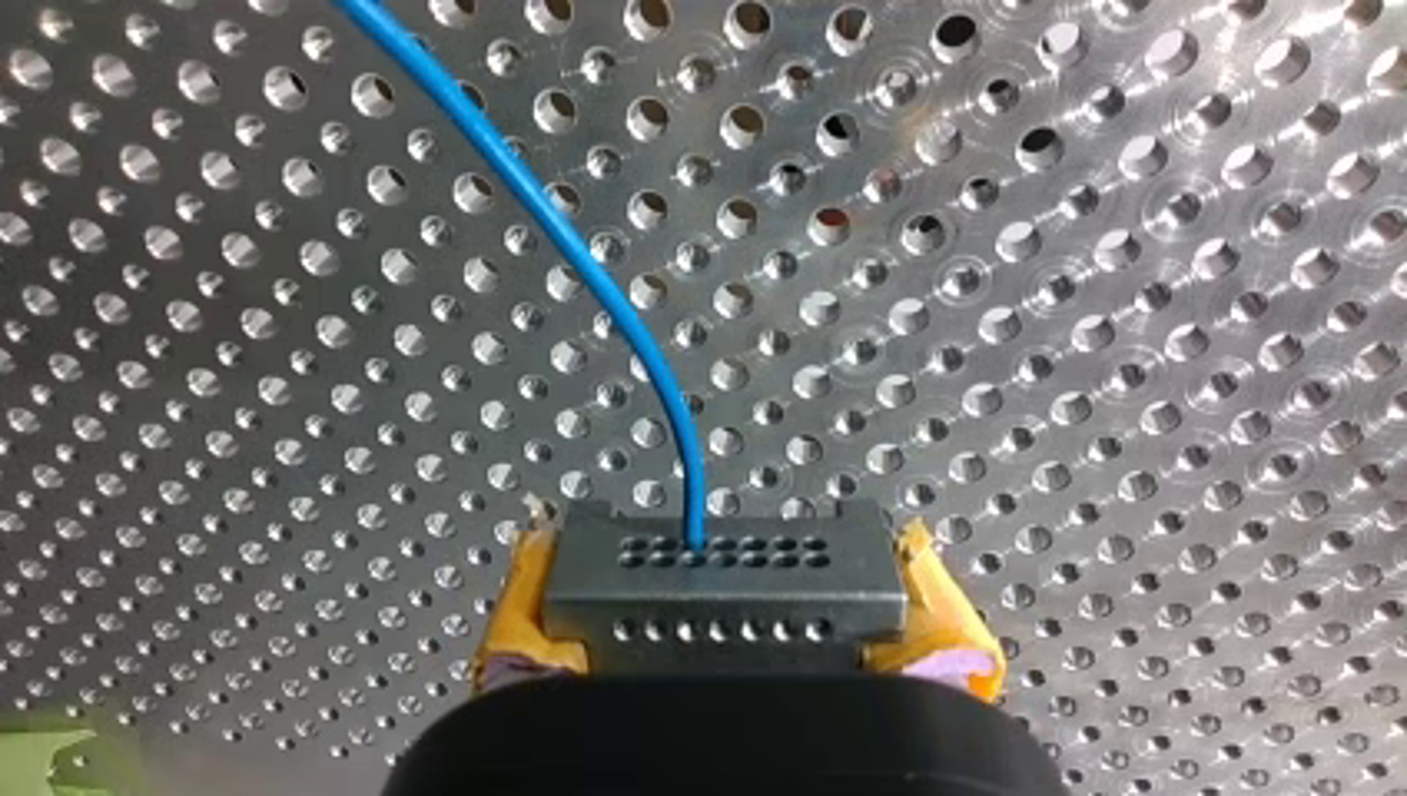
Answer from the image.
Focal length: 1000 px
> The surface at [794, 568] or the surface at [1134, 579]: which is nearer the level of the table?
the surface at [1134, 579]
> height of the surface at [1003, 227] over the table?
0 mm
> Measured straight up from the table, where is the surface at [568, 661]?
132 mm
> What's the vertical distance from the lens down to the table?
207 mm
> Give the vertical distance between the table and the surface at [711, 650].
128 mm
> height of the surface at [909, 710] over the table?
151 mm
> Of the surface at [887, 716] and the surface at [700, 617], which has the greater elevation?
the surface at [887, 716]
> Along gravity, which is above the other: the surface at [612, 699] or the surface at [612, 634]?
the surface at [612, 699]
